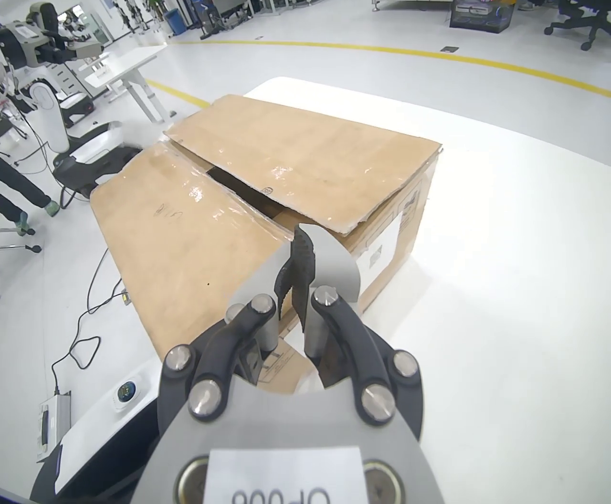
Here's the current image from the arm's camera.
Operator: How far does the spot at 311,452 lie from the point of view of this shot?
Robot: 4.8 cm.
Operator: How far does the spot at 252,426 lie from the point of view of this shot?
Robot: 5.3 cm.
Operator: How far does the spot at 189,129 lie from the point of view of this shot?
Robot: 28.6 cm.
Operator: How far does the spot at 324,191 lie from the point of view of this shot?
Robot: 16.4 cm.
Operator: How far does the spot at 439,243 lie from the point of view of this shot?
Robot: 29.5 cm.
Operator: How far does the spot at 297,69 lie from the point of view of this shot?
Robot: 218.9 cm.
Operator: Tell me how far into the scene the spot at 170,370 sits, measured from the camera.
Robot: 6.6 cm.
